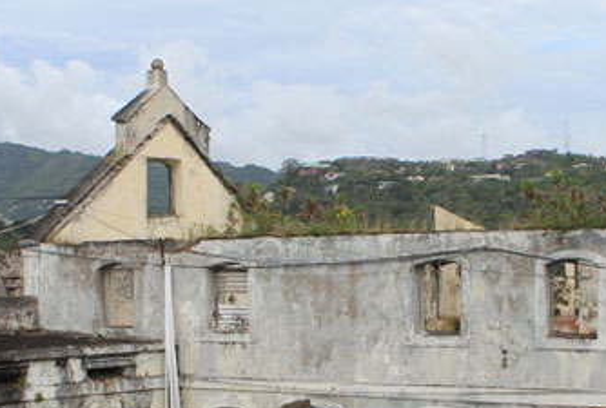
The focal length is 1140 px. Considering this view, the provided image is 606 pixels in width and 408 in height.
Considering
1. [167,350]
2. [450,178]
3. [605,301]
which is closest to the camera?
[605,301]

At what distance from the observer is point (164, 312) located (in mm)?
23605

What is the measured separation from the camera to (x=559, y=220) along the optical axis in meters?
19.9

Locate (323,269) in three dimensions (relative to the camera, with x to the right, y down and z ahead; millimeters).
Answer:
(404, 1266, 22024)

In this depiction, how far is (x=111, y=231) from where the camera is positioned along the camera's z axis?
26.2 meters

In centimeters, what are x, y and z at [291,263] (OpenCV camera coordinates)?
(-23, 118, 2232)

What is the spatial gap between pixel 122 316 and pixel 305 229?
4865 millimetres

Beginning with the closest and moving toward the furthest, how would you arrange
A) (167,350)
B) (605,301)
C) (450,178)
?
(605,301) < (167,350) < (450,178)

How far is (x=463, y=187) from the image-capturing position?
140 feet

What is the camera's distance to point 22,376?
68.7 feet

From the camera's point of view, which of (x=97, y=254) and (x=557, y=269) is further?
(x=97, y=254)

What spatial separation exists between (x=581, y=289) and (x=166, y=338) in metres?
8.52

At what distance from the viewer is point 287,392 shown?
22208 millimetres

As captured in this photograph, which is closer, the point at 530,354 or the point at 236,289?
the point at 530,354

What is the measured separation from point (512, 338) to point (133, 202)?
34.0 ft

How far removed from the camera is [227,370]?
23.0 m

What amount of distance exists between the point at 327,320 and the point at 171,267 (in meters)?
3.74

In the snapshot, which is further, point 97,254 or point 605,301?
point 97,254

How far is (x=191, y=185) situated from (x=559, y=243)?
11.0m

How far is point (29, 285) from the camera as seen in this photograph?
25.9 m

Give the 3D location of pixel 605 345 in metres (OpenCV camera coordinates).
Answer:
(5.17, 2.42, 19.27)

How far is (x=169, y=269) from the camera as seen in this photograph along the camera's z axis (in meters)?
23.6

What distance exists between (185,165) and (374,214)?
6088mm
